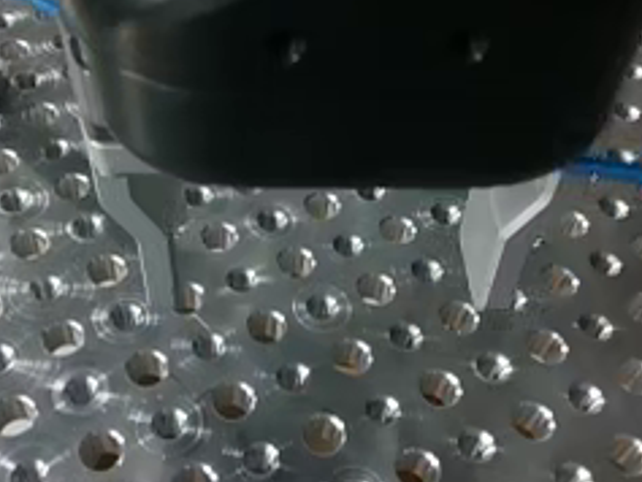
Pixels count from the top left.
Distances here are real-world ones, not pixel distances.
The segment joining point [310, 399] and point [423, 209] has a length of 63 mm.
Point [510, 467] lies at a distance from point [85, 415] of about 88 mm.
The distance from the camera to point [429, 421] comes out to 175 mm.
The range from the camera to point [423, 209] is 213 mm.
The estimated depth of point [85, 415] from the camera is 166 mm.
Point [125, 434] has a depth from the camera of 165 mm.
